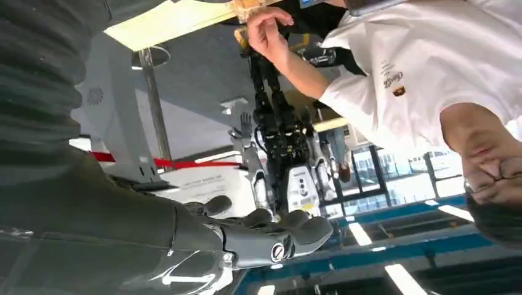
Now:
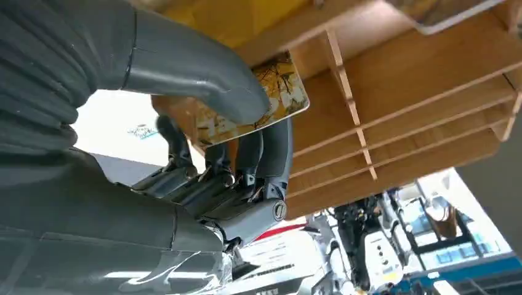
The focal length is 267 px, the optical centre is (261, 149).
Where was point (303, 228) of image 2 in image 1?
[238, 166]
